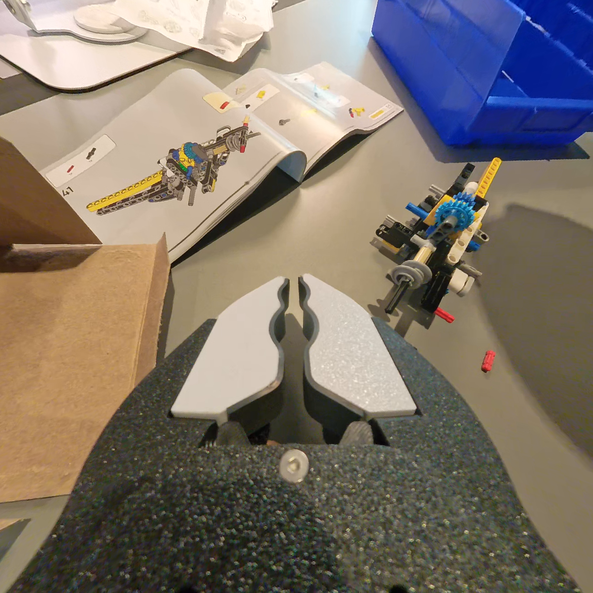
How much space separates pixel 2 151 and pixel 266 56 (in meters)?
0.33

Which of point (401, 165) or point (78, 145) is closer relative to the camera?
point (78, 145)

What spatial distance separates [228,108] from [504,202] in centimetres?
27.3

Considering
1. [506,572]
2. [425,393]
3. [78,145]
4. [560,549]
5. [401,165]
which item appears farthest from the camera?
[401,165]

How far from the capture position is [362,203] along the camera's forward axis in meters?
0.22

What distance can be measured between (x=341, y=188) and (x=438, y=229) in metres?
0.10

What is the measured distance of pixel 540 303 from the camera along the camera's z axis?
0.659 ft

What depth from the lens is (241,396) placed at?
0.07m

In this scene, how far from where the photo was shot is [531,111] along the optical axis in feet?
0.79

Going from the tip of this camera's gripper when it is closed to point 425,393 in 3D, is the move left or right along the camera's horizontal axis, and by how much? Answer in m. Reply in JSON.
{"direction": "right", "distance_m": 0.036}

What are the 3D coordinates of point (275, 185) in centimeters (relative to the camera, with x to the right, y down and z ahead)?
(-1.8, -9.8, 22.0)

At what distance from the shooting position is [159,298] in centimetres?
14.4

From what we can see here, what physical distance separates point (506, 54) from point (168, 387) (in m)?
0.32

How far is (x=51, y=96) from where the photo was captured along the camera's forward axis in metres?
0.23

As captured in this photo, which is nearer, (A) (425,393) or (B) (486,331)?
(A) (425,393)

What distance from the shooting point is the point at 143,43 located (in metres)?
0.28

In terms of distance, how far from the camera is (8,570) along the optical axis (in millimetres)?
104

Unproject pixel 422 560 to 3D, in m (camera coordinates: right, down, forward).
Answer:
(0.020, 0.041, 0.039)

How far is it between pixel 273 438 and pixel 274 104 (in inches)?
11.08

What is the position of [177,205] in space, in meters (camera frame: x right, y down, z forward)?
(-0.085, -0.065, 0.179)

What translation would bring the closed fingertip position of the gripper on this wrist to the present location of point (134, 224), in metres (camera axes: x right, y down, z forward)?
(-0.114, -0.041, 0.032)

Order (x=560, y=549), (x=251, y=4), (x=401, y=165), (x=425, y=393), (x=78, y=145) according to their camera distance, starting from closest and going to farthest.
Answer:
(x=425, y=393)
(x=560, y=549)
(x=78, y=145)
(x=401, y=165)
(x=251, y=4)

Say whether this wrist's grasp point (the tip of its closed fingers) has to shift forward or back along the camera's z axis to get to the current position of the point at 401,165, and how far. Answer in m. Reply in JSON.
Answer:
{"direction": "forward", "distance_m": 0.111}

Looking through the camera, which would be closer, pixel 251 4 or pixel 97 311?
pixel 97 311

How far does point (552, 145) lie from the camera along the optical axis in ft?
1.00

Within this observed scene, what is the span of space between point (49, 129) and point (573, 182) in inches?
20.74

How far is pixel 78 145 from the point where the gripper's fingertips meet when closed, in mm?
226
